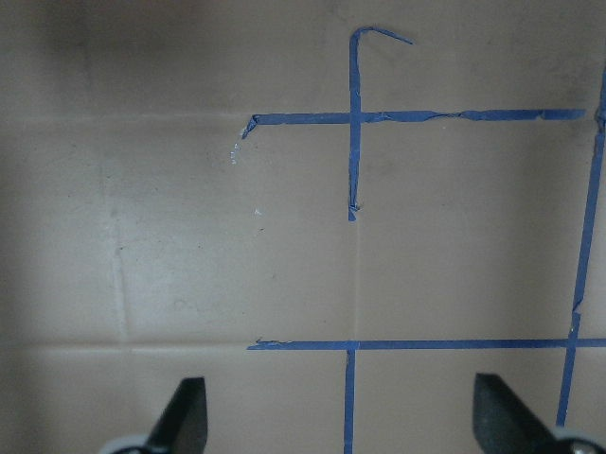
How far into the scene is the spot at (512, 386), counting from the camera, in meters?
Its depth is about 0.490 meters.
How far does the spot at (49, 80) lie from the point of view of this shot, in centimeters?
Around 42.0 centimeters.
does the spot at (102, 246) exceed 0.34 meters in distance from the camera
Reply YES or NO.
YES.
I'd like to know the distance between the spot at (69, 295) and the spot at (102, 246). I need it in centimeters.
About 6.9 centimeters.
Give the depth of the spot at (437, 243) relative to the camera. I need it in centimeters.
The depth is 45.3 centimeters.
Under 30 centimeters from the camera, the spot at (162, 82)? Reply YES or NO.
NO.
